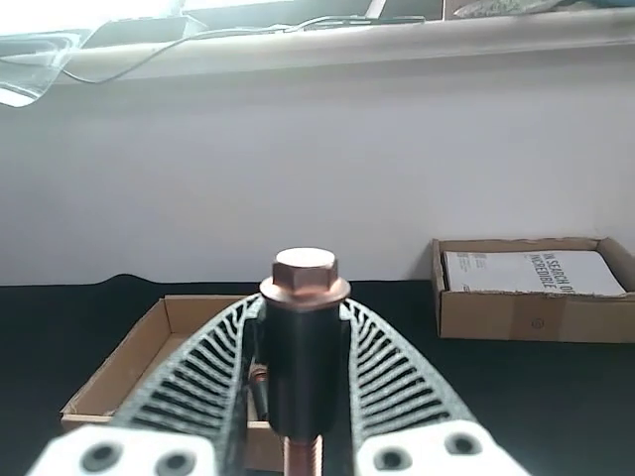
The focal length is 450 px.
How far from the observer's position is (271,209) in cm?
52.3

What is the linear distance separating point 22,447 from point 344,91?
41.7 centimetres

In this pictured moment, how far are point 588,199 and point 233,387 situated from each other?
48.6cm

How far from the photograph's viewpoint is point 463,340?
0.417 meters

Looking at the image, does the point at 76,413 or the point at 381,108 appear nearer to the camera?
the point at 76,413

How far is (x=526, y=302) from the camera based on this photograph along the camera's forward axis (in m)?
0.392

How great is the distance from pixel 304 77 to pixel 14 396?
1.317ft

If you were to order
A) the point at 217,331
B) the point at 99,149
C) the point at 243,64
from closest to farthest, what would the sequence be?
the point at 217,331 < the point at 243,64 < the point at 99,149

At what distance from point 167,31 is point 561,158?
1.383ft

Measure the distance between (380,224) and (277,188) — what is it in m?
0.125

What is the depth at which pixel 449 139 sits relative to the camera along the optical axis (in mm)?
468

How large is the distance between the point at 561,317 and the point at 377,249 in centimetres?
20.4

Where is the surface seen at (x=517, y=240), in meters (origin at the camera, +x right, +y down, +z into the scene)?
(0.209, 0.002, 0.501)

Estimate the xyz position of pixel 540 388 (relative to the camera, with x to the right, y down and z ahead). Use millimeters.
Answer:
(167, 119, 357)

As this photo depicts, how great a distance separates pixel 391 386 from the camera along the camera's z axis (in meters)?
0.095

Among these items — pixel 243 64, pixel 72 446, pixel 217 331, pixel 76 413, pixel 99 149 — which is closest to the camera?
pixel 72 446

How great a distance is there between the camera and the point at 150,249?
56.5 centimetres

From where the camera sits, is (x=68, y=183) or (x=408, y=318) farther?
(x=68, y=183)

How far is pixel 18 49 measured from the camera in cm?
45.9

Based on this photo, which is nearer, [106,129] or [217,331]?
[217,331]

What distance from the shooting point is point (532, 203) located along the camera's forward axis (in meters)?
0.483

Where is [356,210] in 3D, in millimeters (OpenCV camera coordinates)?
(30, -32, 510)

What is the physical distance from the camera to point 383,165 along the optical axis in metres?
0.486
